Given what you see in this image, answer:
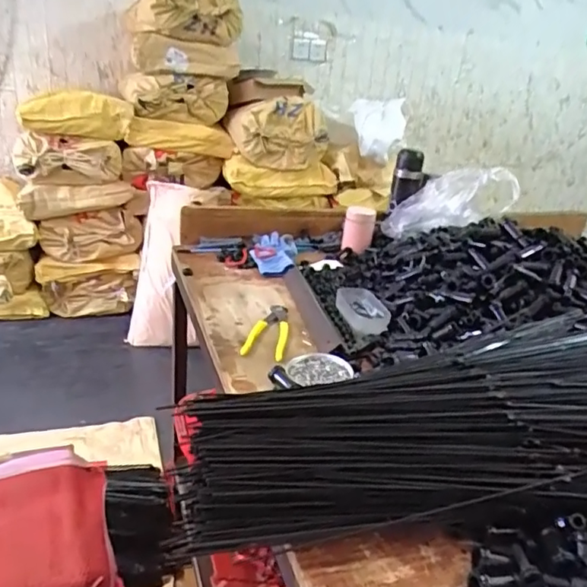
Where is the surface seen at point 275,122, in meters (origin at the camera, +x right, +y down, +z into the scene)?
(-0.067, -0.637, 2.046)

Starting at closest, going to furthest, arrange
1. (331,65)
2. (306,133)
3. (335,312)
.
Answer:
(335,312)
(306,133)
(331,65)

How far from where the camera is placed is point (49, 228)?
2.142 meters

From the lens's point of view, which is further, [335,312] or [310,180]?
[310,180]

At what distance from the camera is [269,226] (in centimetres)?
121.4

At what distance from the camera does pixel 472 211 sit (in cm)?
108.8

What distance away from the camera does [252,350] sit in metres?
0.802

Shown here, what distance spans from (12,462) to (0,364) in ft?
3.927

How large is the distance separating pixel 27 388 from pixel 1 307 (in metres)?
0.469

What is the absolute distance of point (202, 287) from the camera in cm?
101.2

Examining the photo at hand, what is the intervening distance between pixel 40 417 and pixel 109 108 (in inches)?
44.88

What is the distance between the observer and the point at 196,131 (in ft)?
7.035

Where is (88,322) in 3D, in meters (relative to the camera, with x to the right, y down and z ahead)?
(-0.843, 0.120, 2.255)

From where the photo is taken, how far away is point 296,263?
3.632ft

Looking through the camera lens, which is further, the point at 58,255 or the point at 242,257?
the point at 58,255

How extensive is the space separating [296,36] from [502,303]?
6.459 ft

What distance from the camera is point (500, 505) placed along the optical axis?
19.63 inches

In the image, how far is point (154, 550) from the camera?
4.075 feet

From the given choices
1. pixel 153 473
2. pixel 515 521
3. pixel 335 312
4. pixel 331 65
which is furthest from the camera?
pixel 331 65

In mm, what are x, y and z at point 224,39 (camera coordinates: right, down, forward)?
(-268, -990, 2134)

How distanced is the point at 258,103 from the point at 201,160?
12.39 inches

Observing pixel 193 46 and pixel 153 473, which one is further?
pixel 193 46

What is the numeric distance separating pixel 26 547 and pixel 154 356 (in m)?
1.316
